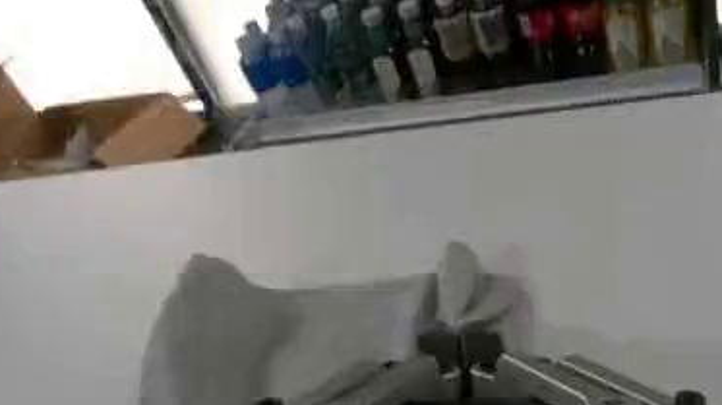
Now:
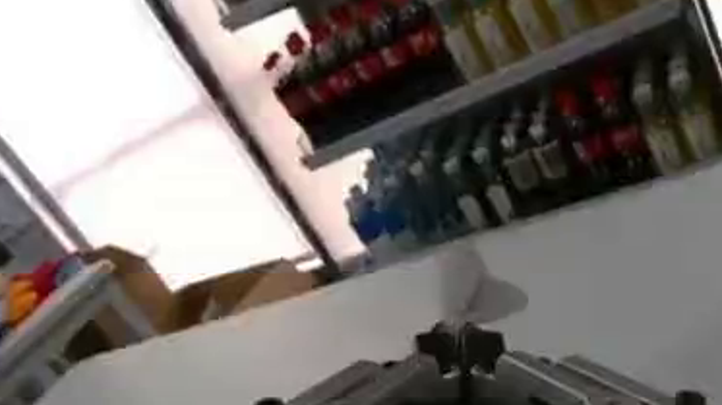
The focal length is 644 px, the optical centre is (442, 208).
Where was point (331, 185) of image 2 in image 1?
[222, 14]
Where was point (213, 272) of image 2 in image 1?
[85, 96]
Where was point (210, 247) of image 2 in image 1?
[81, 65]
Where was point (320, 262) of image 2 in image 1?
[203, 104]
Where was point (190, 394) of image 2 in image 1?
out of view
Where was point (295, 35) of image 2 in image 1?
out of view
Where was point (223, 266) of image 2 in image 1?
[94, 92]
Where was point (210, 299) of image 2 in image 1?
[80, 124]
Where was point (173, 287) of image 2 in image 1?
[37, 107]
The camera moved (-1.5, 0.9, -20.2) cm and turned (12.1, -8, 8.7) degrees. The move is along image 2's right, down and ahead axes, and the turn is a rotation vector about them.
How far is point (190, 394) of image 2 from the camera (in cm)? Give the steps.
Same point in image 1: out of view, so can't triangulate
Depth by eye ≈ 60.1 cm
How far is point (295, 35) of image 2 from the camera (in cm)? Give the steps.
Same point in image 1: out of view, so can't triangulate
Depth by eye ≈ 153.1 cm
